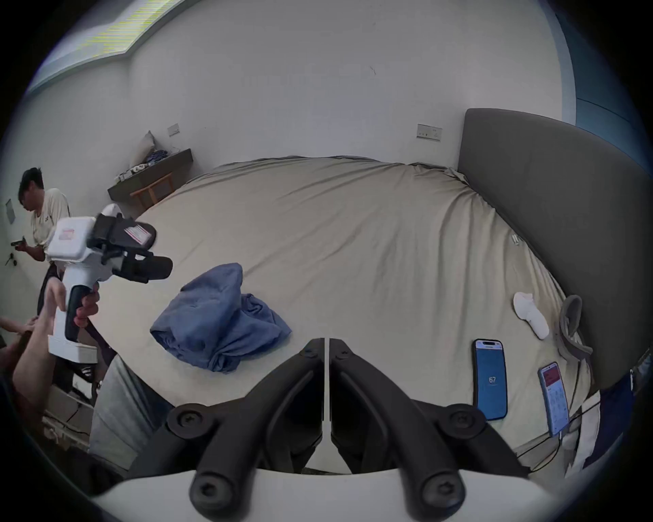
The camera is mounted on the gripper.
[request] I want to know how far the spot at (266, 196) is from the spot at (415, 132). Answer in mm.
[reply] 1086 millimeters.
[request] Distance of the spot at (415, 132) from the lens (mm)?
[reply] 1032 millimeters.
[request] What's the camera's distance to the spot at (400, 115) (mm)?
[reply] 978 millimeters.
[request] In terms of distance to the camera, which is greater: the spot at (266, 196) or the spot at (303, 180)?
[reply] The spot at (303, 180).
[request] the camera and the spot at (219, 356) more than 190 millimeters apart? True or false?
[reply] True.
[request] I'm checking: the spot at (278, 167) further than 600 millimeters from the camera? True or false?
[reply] True.
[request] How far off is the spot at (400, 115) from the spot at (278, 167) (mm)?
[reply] 891 millimeters.
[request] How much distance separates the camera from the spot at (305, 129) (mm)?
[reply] 1168 millimeters.
